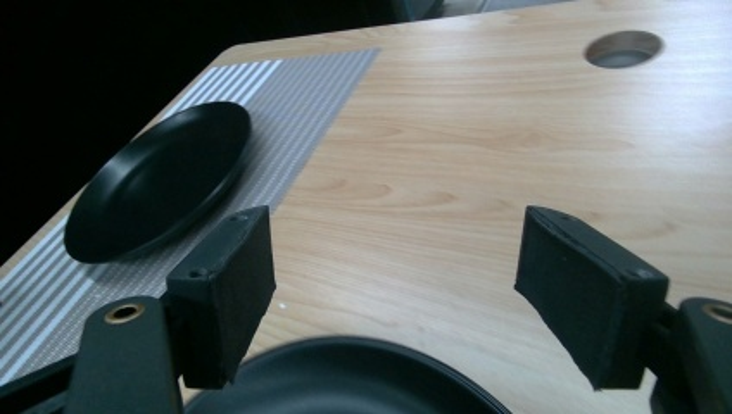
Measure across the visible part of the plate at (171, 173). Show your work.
Actual size ≈ 20.4 cm
Opposite edges: (68, 252), (249, 117)
Size in pixels = √((249 - 68)² + (252 - 117)²) = 226 px
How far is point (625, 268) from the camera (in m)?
0.065
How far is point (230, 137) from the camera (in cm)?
38.6
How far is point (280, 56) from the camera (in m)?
0.509
